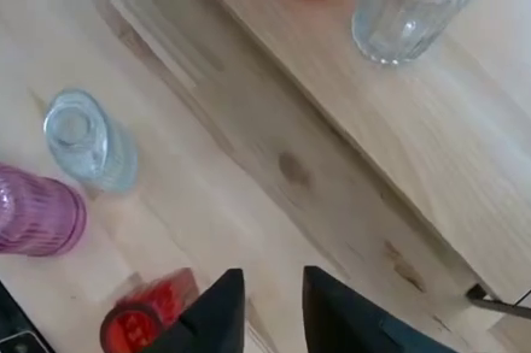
What is the separation between the fingertips and the ribbed pink vase? Give it in meters.
0.205
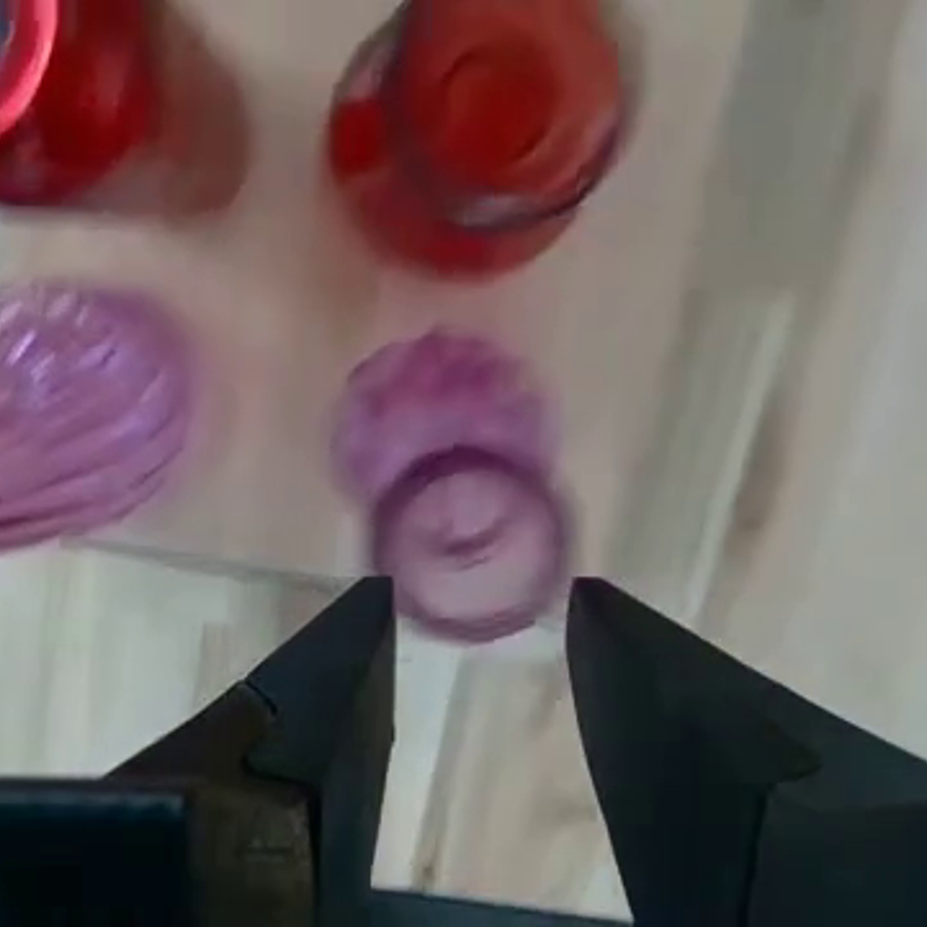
What is the separation between the fingertips and the pink vase located at (9, 449)? Give it in meters.
0.113
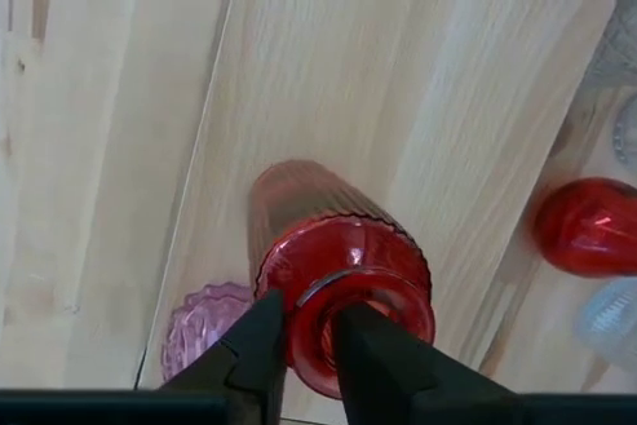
What is the separation between the fingertips and the red vase located at (606, 234)? Give it in meters.
0.242
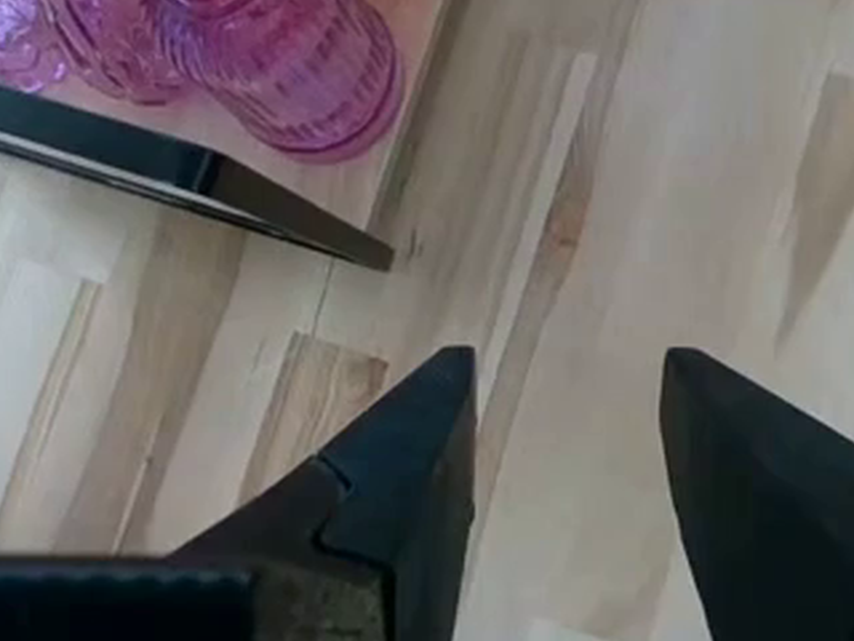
What is the separation between the fingertips and the ribbed pink vase located at (273, 33)? Give it in meters.
0.173
